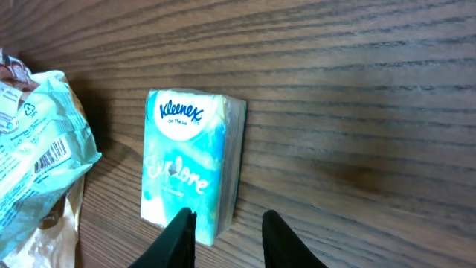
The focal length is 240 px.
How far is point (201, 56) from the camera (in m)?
0.148
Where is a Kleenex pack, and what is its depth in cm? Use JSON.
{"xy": [194, 118], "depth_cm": 11.9}
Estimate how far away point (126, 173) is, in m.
0.182
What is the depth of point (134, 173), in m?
0.178
